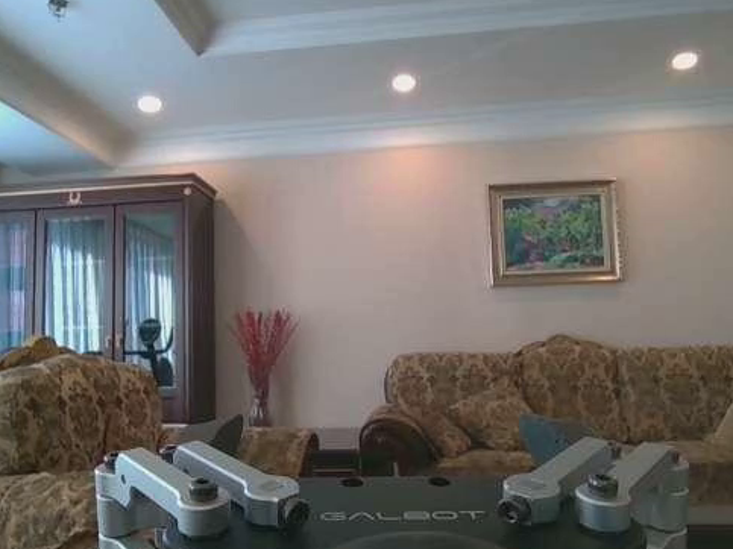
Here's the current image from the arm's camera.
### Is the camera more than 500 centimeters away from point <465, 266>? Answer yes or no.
No.

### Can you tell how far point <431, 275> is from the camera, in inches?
About 145.2 inches.

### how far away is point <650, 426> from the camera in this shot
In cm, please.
About 310.8 centimeters.

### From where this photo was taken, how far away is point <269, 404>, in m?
About 3.659 meters.

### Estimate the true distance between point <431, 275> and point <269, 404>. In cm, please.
About 128.0 centimeters.

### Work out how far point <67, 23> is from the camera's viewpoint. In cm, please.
About 262.6 centimeters.

